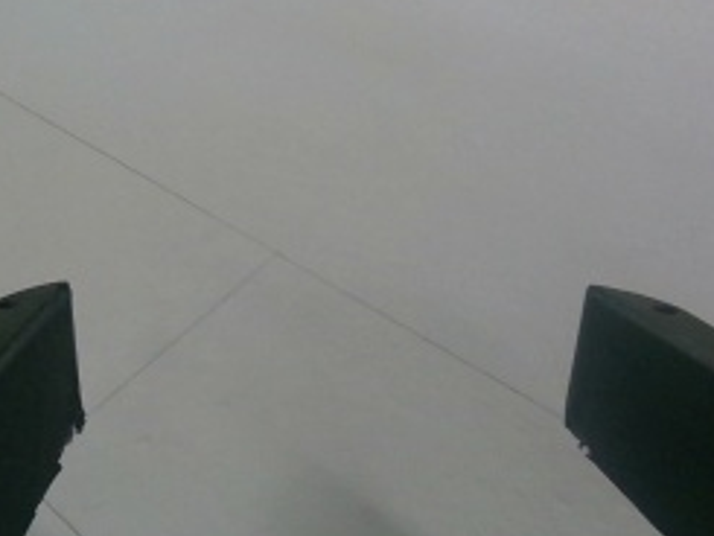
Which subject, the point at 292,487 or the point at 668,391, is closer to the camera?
the point at 668,391

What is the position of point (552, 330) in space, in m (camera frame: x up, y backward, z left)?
(-0.017, -0.180, -0.052)

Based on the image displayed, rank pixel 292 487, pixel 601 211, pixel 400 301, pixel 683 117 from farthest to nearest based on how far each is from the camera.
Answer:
pixel 683 117
pixel 601 211
pixel 400 301
pixel 292 487

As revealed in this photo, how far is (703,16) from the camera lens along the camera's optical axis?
1.076 ft

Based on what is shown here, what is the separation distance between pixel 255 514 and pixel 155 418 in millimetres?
34

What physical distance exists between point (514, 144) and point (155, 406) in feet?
0.522

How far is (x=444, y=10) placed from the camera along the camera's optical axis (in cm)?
31.2

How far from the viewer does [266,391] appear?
0.510 ft

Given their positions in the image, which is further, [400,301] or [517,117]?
[517,117]

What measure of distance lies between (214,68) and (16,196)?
0.336ft

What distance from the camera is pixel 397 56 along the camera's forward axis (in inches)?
10.94

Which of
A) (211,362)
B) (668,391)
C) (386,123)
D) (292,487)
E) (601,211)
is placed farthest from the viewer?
(386,123)

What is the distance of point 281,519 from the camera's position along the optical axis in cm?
13.4

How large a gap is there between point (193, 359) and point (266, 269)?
37 millimetres

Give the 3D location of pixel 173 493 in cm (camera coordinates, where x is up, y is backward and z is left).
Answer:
(-5.0, -13.4, 4.0)

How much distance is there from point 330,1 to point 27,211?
187mm

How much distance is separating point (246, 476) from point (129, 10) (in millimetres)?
241

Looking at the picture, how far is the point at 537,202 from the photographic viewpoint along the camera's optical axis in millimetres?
218

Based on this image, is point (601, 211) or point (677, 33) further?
point (677, 33)

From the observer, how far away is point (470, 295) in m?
0.186

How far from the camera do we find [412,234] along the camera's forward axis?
20.1cm

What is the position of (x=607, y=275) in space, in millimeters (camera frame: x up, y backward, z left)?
(-2, -198, -72)

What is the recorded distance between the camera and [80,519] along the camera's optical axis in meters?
0.127
